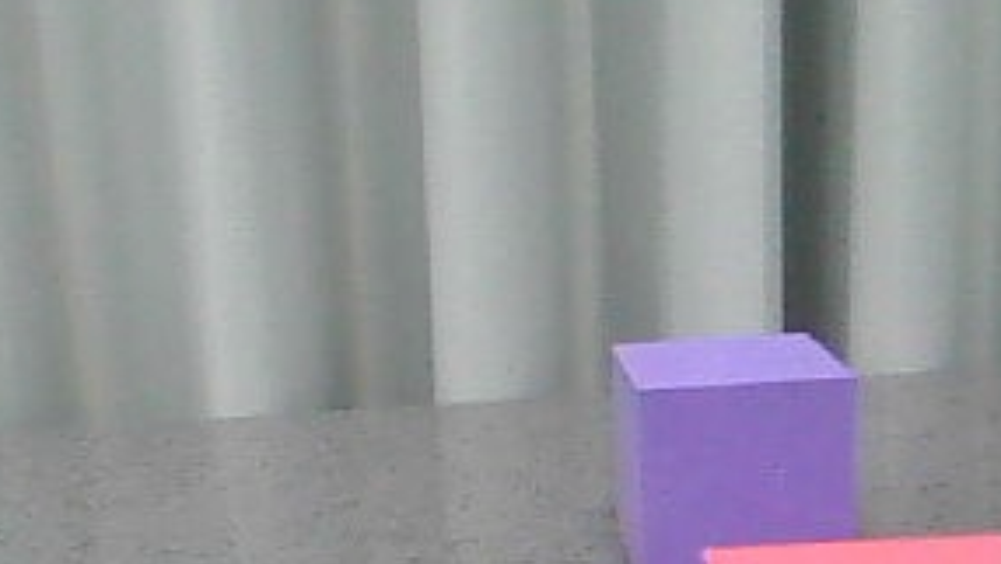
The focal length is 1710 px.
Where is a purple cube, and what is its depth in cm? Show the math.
Pixel: (740, 425)
Edges: (622, 465), (856, 454)
Size in pixels = sqrt((856 - 622)^2 + (465 - 454)^2) = 234 px
Actual size ≈ 6.5 cm
Depth = focal length * actual size / size in pixels = 1710 * 6.5 / 234 = 47.5 cm
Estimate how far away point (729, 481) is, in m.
0.485
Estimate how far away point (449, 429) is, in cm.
67.4
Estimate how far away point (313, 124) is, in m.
0.708
